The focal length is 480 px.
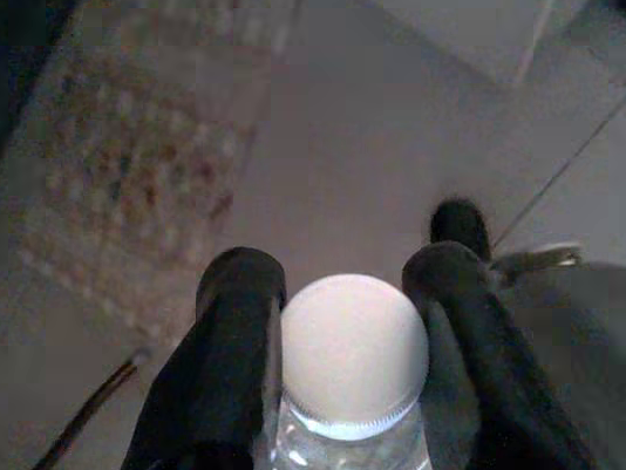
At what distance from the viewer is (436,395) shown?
0.261 feet

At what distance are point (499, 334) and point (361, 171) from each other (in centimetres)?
57.5

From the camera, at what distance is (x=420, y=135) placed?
0.604m

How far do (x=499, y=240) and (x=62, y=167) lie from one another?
2.370 feet

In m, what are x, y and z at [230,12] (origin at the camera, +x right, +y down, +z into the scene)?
(-0.120, -0.323, 0.696)

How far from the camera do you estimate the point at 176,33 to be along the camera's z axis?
73.1 cm

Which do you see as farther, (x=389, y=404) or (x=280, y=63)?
(x=280, y=63)

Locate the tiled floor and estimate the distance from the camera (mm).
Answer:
[403,145], 612 mm

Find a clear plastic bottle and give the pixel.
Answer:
(348, 438)

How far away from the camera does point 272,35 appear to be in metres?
0.673

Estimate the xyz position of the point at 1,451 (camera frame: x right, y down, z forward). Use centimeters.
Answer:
(-60.3, 42.0, 89.9)

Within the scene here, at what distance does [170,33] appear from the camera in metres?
0.736

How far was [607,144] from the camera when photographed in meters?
0.539

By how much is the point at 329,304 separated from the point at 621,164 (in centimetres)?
57.5

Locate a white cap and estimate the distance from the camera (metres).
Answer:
(351,341), 0.081 metres

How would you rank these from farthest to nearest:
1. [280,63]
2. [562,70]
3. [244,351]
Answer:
[280,63] > [562,70] > [244,351]

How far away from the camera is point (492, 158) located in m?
0.578

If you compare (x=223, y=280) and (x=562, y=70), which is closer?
(x=223, y=280)

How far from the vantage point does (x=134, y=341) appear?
2.581ft

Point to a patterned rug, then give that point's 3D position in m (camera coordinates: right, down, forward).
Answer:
(155, 145), at (-0.249, -0.141, 0.753)

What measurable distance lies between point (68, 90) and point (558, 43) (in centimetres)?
75.4
